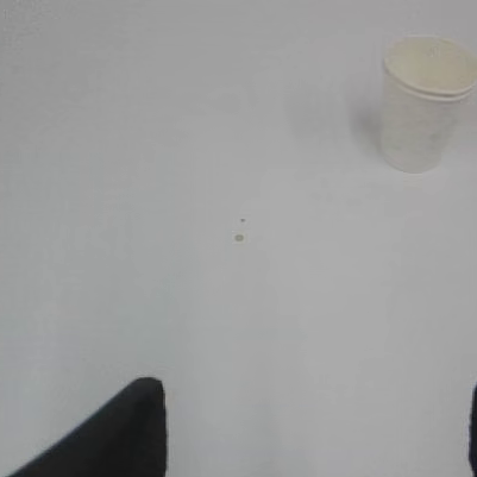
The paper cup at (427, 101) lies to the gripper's right.
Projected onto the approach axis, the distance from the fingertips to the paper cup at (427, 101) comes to 344 mm.
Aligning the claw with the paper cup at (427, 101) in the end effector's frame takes 83 mm right and 31 mm up.
